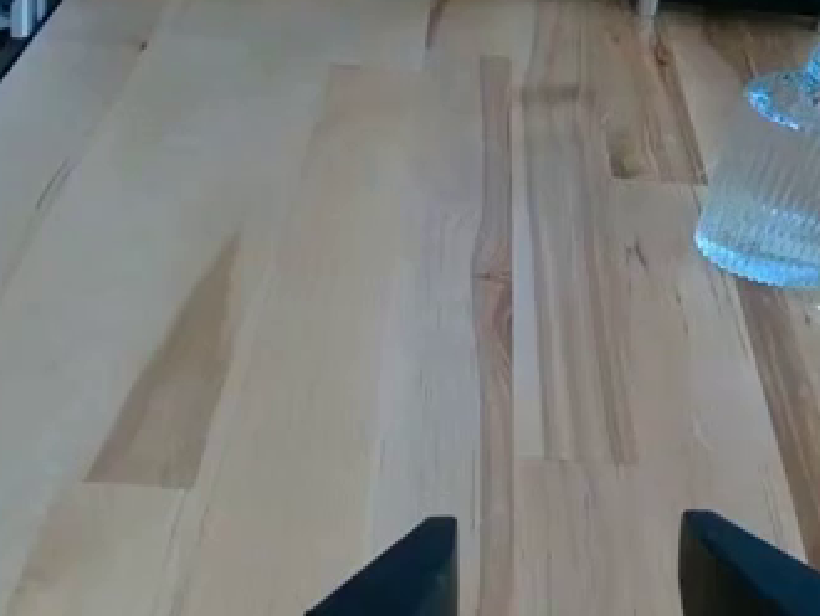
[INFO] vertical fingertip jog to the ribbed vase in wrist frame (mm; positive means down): -37
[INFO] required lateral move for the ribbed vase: right
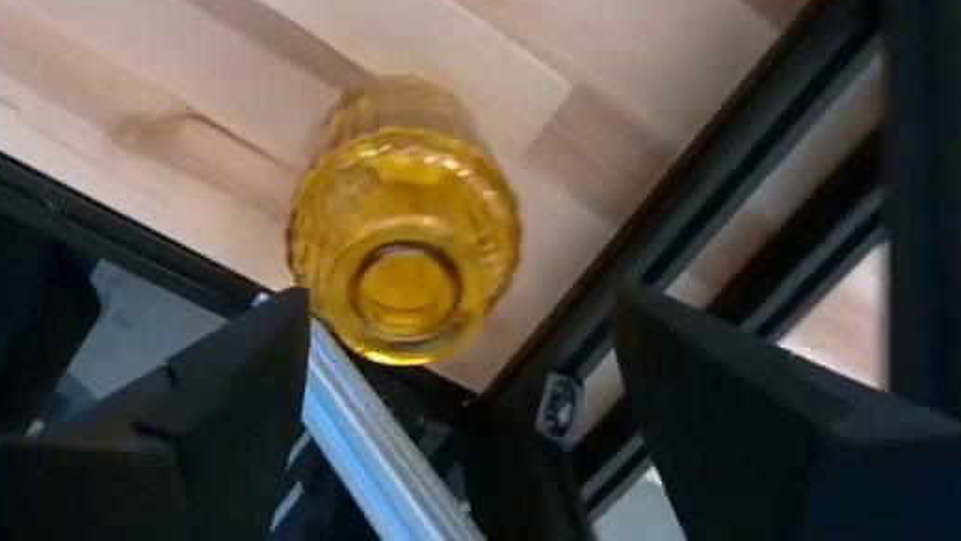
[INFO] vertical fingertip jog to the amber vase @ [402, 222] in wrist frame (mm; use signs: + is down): -8
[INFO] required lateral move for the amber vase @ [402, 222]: left
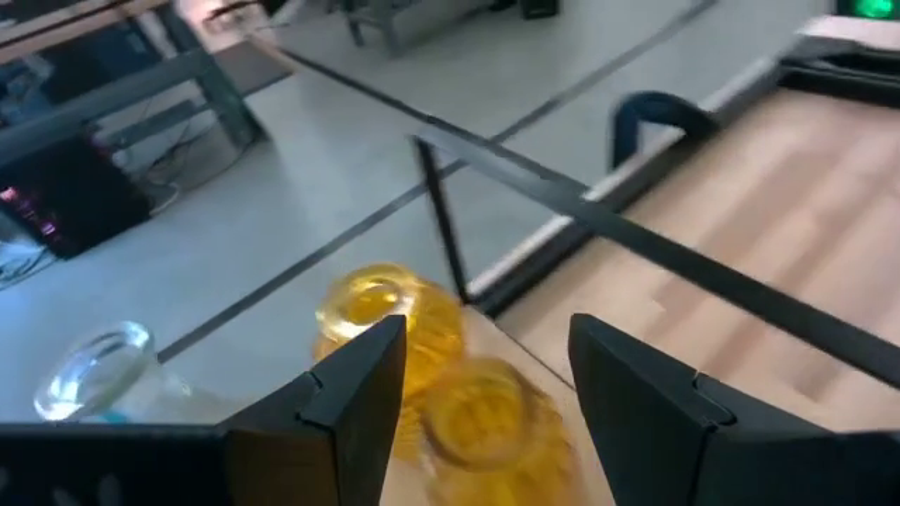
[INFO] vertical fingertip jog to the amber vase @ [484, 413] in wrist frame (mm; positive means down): +44
